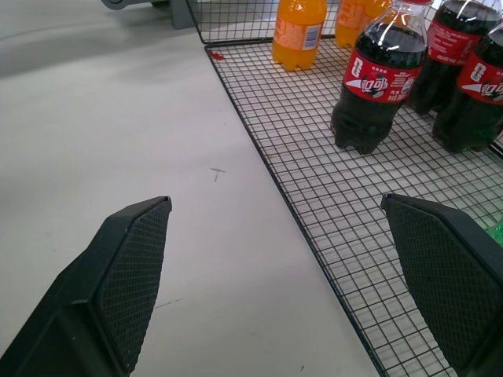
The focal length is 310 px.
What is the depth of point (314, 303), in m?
0.216
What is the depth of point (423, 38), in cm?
25.4
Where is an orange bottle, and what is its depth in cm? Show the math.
Pixel: (301, 17)
Edge pixels: (275, 30), (319, 37)
Span in the image = sqrt((319 - 275)^2 + (37 - 30)^2) = 45 px
Actual span ≈ 5.7 cm
Depth = focal length * actual span / span in the image = 310 * 5.7 / 45 = 39.3 cm
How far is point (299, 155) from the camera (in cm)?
31.7
